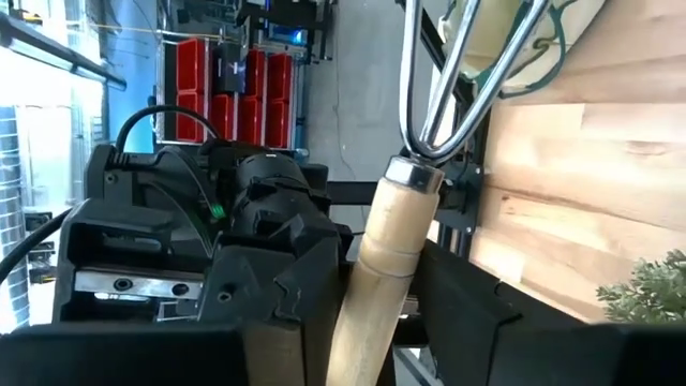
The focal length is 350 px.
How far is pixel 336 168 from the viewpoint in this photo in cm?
369.8

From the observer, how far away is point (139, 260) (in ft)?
0.46

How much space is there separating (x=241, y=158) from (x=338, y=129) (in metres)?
3.47

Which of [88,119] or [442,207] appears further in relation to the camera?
[88,119]

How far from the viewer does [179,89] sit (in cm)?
453.8

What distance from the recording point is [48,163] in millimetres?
3903

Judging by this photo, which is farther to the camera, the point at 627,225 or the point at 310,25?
the point at 310,25

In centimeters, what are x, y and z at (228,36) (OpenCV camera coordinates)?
(-147.4, -200.6, 434.3)

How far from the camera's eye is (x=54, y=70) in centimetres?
376.7

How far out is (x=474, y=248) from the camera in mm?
643

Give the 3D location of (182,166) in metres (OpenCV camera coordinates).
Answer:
(-0.101, -0.018, 0.214)

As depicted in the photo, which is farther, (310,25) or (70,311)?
(310,25)

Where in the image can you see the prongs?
[450,87]

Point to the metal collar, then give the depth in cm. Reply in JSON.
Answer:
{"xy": [416, 175], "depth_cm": 9.1}

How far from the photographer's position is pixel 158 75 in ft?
14.63

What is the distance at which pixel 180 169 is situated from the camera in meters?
0.21

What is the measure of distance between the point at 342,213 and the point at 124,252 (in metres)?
3.18

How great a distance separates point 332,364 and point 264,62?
4757mm

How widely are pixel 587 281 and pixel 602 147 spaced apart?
6.89 inches
